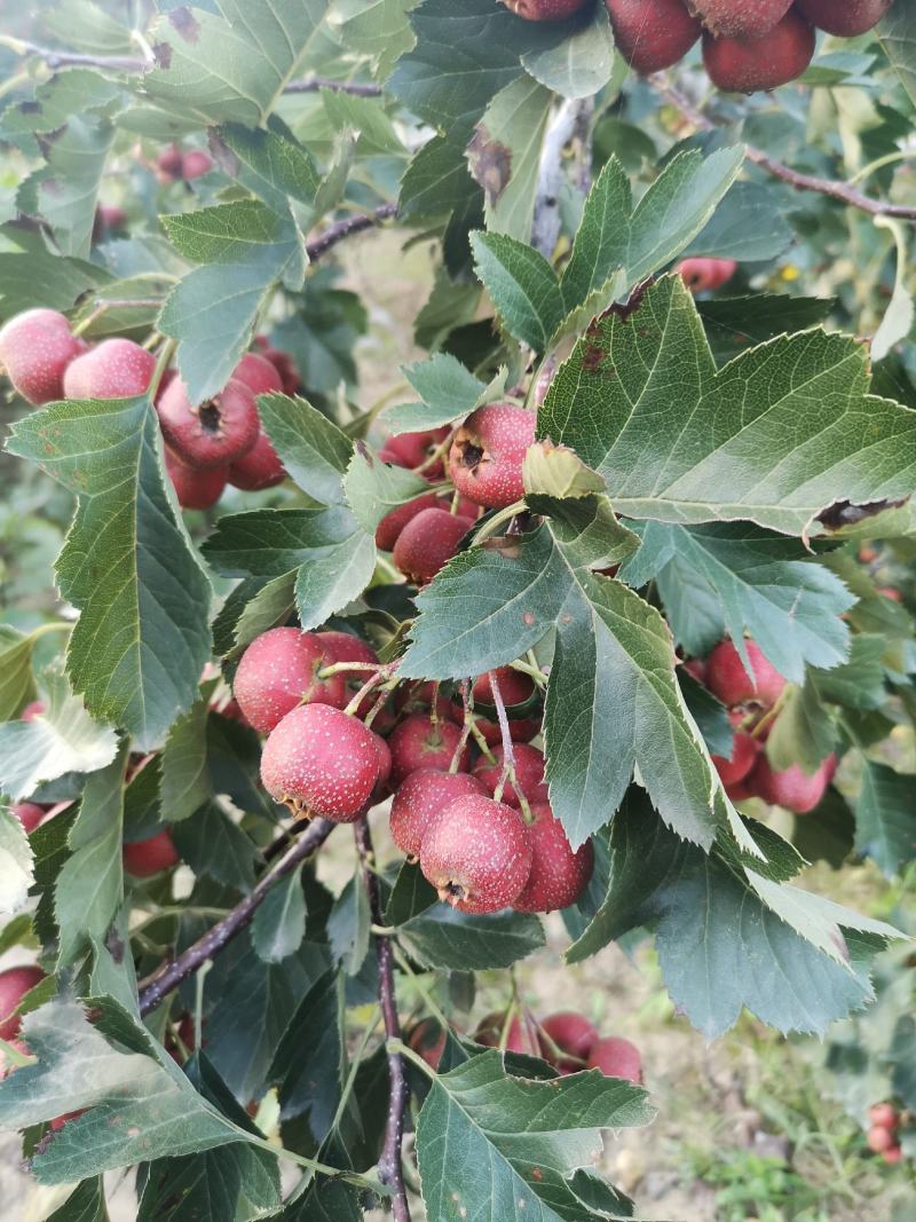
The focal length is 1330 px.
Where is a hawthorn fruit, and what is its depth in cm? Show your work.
Position in the image: (476, 854)
Edges: (472, 795), (481, 912)
Apparent span = sqrt((481 - 472)^2 + (912 - 795)^2) = 117 px
Actual span ≈ 2.1 cm
Distance = focal length * actual span / apparent span = 1330 * 2.1 / 117 = 23.9 cm
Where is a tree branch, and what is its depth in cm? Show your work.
Position in the image: (230, 922)
Edges: (142, 1007), (332, 824)
Apparent span = sqrt((332 - 142)^2 + (1007 - 824)^2) = 264 px
Actual span ≈ 6.3 cm
Distance = focal length * actual span / apparent span = 1330 * 6.3 / 264 = 31.7 cm
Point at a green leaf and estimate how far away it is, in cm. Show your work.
Position in the image: (123, 564)
Edges: (86, 402), (159, 740)
Apparent span = sqrt((159 - 86)^2 + (740 - 402)^2) = 346 px
Actual span ≈ 7.7 cm
Distance = focal length * actual span / apparent span = 1330 * 7.7 / 346 = 29.6 cm
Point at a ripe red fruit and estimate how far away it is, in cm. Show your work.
Position in the image: (322, 763)
Edges: (270, 733), (371, 791)
Apparent span = sqrt((371 - 270)^2 + (791 - 733)^2) = 116 px
Actual span ≈ 2.2 cm
Distance = focal length * actual span / apparent span = 1330 * 2.2 / 116 = 25.2 cm
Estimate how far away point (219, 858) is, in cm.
33.6
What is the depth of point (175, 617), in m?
0.298
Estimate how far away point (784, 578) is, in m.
0.297
